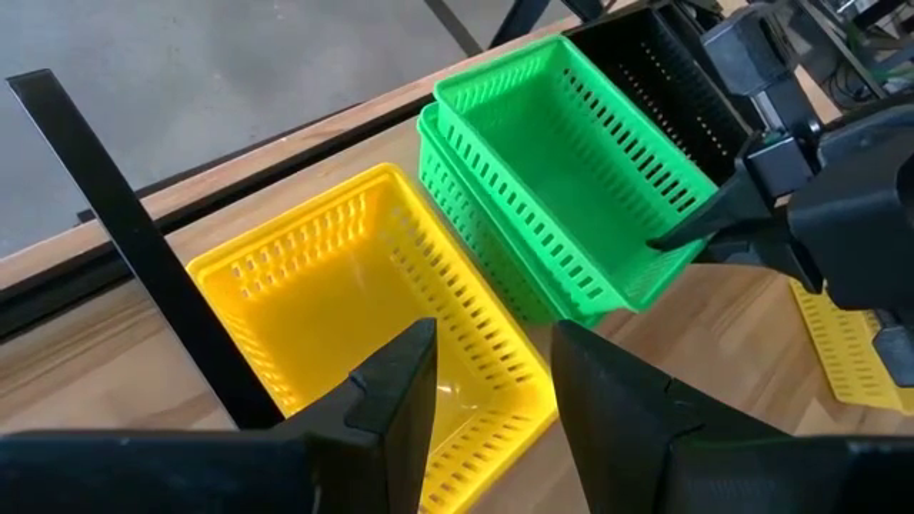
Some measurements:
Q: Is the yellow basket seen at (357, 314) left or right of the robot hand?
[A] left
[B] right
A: A
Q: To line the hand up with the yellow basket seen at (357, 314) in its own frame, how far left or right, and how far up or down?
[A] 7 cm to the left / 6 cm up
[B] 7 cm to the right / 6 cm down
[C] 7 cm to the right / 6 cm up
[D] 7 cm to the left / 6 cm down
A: D
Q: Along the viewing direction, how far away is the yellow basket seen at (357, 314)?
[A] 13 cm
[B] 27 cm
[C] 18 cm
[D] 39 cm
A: B
